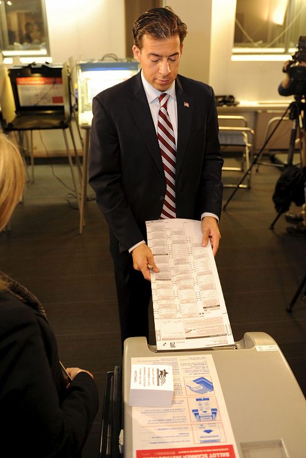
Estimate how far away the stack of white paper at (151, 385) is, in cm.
92.7
